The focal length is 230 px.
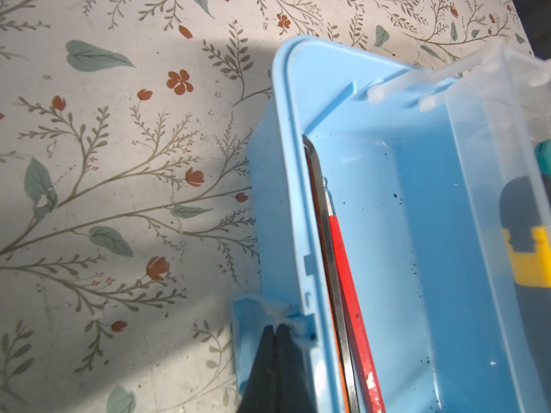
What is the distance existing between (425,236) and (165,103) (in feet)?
0.693

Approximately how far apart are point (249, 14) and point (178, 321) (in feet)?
0.691

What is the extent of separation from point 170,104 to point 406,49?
0.261 m

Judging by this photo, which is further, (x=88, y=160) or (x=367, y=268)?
(x=367, y=268)

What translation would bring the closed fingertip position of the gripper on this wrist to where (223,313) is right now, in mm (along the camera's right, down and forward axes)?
(-30, 8, 43)

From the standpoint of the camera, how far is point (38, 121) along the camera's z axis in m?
0.119

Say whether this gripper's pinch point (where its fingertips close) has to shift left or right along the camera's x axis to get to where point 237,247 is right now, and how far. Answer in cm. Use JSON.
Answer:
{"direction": "left", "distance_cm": 2.3}

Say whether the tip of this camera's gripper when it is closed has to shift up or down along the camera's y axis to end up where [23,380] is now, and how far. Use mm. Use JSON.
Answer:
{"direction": "down", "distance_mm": 20}

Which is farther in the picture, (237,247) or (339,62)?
(237,247)

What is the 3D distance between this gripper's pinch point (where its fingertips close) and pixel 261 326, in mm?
25

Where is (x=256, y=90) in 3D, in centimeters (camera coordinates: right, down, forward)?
(-1.4, -8.1, 17.3)

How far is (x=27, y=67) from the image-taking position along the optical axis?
12.1cm

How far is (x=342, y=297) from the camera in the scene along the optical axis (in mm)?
139

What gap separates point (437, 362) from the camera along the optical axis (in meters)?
0.183

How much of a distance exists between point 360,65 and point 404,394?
208mm

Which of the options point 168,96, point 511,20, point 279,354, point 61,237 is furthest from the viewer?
point 511,20

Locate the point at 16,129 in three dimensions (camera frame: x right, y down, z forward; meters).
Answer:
(-0.129, -0.036, 0.115)

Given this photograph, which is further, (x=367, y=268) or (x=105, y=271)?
(x=367, y=268)

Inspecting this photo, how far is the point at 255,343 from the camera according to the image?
12.8cm

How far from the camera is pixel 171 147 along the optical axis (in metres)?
0.142

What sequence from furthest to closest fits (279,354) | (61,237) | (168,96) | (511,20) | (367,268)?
(511,20) → (367,268) → (168,96) → (61,237) → (279,354)

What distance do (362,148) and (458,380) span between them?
17.8cm

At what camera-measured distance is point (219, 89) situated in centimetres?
16.2

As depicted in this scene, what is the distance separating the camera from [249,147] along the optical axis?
159mm

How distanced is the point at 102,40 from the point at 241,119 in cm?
9.0

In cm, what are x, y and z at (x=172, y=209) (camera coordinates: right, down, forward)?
(-6.1, 0.2, 13.6)

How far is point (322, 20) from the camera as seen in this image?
8.45 inches
